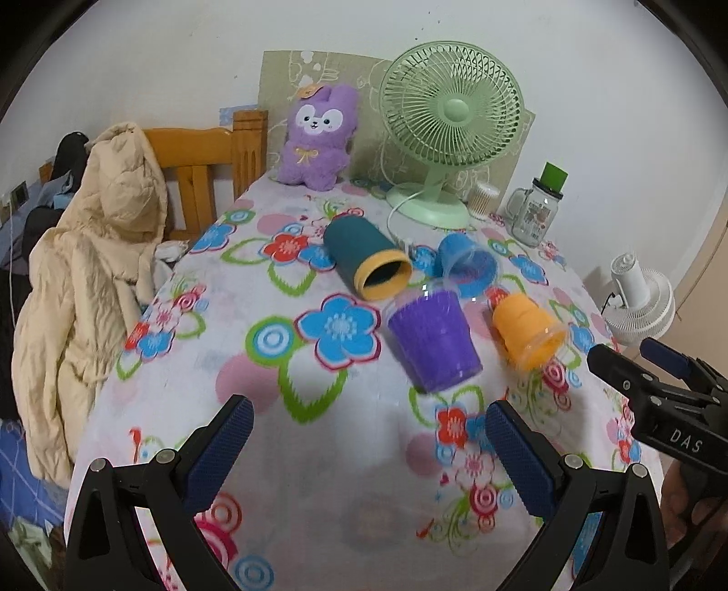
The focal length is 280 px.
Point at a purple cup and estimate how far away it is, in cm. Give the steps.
Position in the image: (432, 341)
Edges: (417, 298), (452, 386)
Apparent span = sqrt((452 - 417)^2 + (386 - 298)^2) = 95 px
True span: about 7.4 cm
Depth = focal length * true span / apparent span = 280 * 7.4 / 95 = 21.8 cm
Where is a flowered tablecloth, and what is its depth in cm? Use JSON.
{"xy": [281, 382], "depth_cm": 22.3}
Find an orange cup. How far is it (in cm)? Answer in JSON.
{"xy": [528, 330], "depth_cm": 24.8}
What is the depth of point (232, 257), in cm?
31.9
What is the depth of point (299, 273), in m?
0.320
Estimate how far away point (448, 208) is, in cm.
49.4
